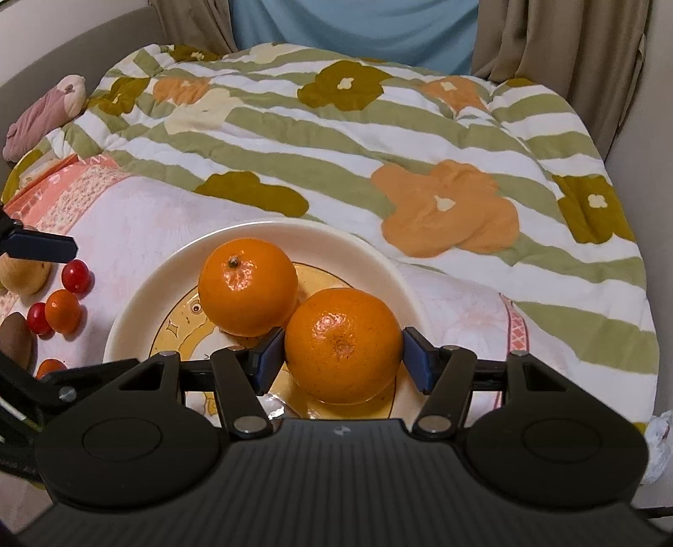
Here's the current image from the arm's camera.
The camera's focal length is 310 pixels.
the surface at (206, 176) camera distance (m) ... 0.62
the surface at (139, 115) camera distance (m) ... 0.81
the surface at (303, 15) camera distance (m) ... 1.09
